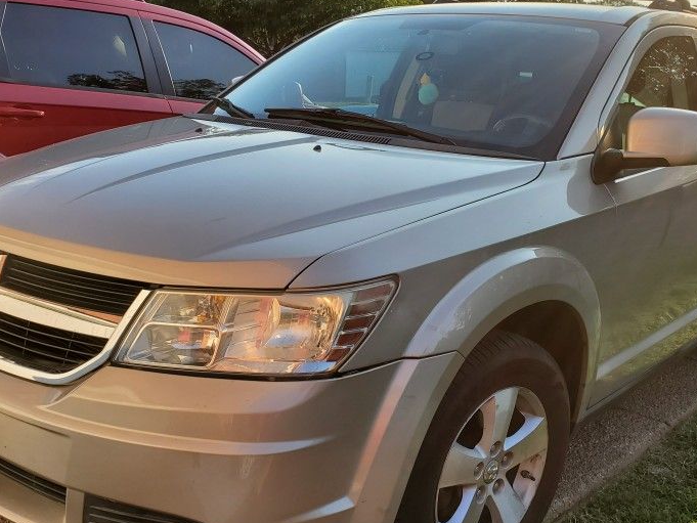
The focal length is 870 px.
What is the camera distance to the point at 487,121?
9.56ft

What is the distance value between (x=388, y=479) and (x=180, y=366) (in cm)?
54

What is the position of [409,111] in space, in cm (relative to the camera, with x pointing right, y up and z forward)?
(22, 53, 310)

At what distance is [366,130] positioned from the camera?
2998 millimetres

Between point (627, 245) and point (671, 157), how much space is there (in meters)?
0.33

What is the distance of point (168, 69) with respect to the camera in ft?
17.3

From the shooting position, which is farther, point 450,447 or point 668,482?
point 668,482

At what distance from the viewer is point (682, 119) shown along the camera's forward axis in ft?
8.77

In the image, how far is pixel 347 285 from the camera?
6.35ft

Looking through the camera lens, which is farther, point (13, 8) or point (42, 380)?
point (13, 8)

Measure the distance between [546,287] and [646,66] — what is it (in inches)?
48.1

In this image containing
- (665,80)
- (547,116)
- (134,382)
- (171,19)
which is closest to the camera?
(134,382)

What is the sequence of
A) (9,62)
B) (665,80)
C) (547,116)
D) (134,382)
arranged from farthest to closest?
(9,62) > (665,80) > (547,116) > (134,382)

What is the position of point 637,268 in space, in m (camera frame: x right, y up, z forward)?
(0.99, -0.02, 2.94)

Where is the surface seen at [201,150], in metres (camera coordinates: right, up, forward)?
(-0.46, 0.34, 2.74)

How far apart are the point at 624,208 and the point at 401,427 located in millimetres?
1268

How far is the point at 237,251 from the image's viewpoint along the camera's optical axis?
1.96 m

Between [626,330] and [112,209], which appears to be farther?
[626,330]

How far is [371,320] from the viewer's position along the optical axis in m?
1.96

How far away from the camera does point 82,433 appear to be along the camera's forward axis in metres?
1.94

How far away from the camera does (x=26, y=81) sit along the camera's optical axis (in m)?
4.61

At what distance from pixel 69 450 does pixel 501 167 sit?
4.63ft

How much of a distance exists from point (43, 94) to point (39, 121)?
15 centimetres
